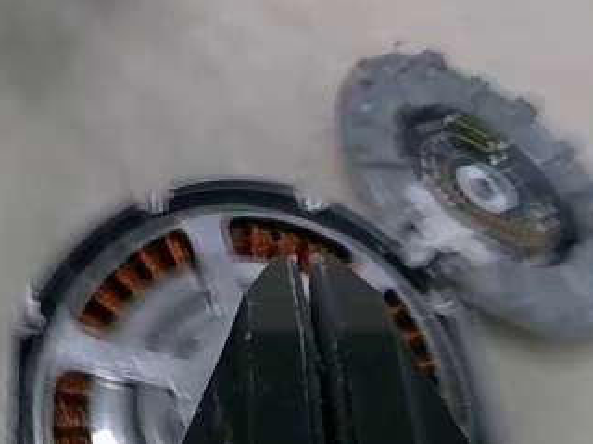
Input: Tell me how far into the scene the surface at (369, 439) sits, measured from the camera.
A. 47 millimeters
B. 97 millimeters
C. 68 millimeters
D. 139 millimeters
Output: C
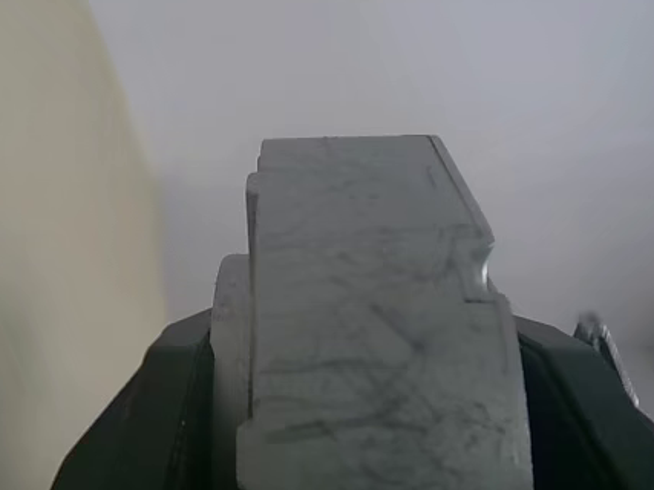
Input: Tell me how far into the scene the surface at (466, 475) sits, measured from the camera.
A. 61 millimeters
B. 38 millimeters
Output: A
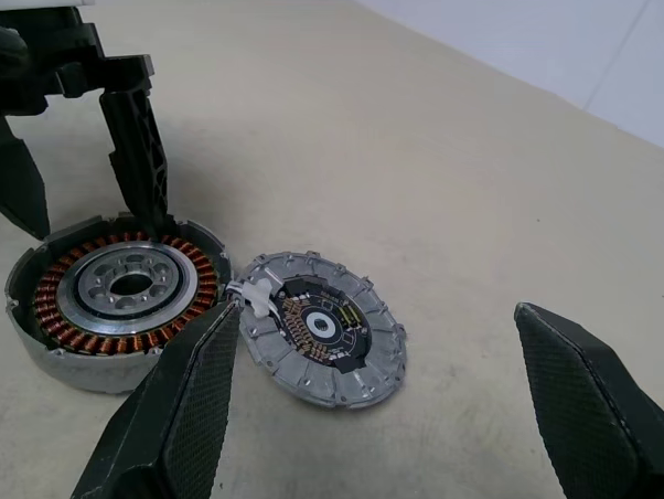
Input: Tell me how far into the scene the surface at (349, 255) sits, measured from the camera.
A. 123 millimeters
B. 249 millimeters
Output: B
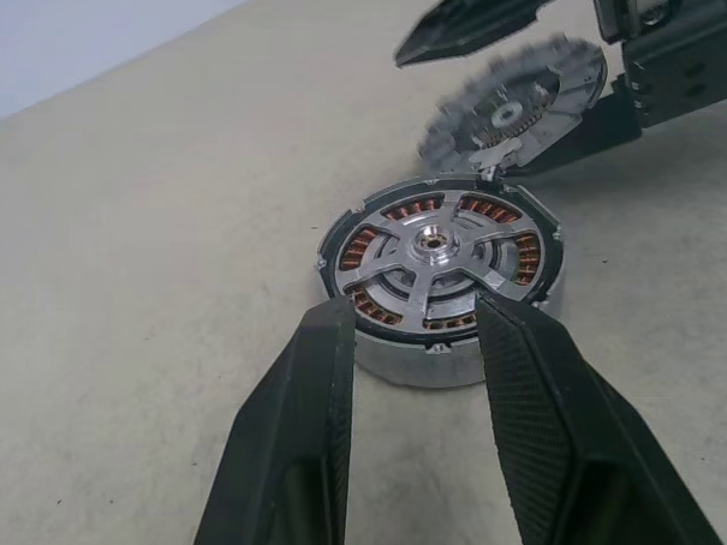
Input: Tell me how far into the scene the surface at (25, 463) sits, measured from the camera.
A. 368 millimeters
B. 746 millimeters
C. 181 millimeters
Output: C
